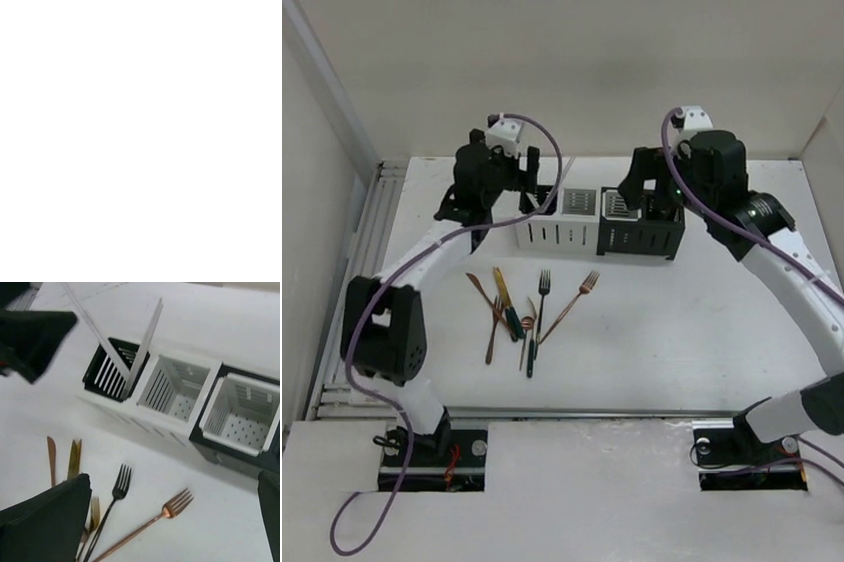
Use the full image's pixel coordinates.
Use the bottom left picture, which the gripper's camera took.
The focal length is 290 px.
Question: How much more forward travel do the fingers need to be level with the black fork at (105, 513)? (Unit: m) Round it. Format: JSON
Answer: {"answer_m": 0.14}

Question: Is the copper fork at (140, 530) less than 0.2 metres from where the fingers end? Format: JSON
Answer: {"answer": false}

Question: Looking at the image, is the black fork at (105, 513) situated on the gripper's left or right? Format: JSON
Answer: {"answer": "left"}

